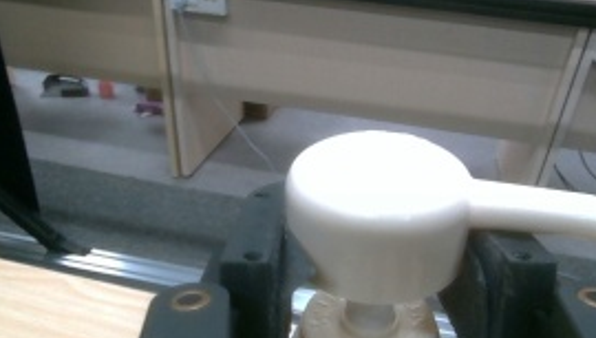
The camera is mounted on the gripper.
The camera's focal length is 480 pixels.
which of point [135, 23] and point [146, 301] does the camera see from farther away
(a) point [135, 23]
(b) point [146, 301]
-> (a) point [135, 23]
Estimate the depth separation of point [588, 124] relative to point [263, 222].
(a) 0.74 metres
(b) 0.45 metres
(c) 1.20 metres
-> (c) 1.20 metres
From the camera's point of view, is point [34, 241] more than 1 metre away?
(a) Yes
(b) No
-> (a) Yes
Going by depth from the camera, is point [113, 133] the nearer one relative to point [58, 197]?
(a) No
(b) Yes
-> (a) No
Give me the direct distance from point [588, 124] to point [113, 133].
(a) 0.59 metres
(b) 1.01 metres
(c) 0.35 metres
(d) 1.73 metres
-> (d) 1.73 metres
